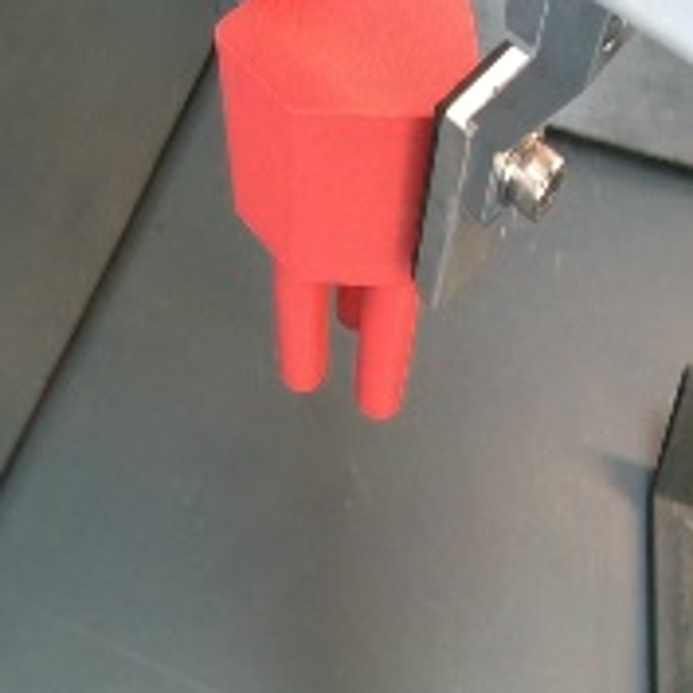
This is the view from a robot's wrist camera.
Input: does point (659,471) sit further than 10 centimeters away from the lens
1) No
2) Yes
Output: 2) Yes
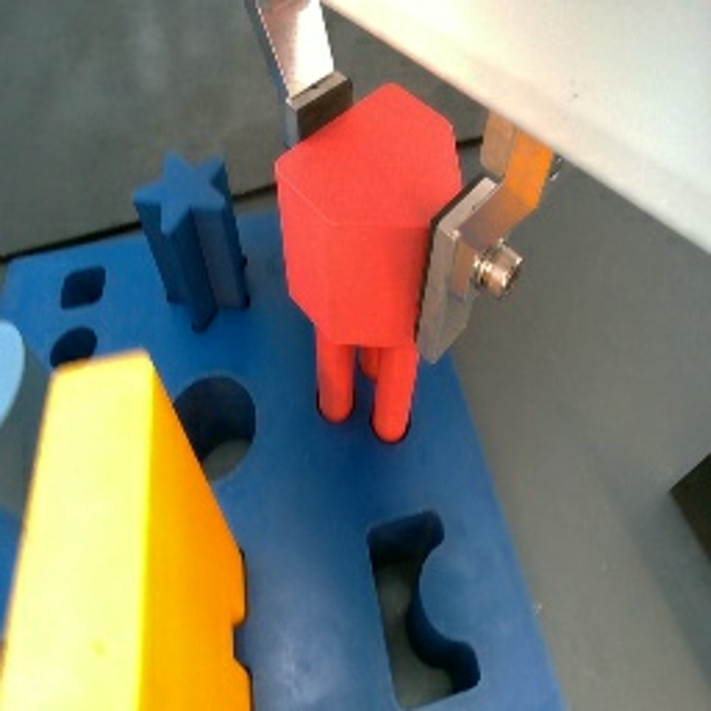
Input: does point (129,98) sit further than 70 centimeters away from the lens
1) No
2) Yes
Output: 1) No
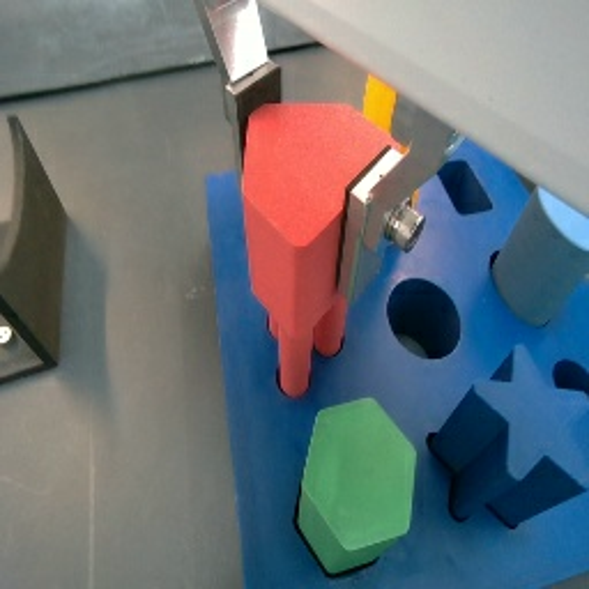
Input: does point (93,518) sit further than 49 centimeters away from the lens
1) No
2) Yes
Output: 1) No
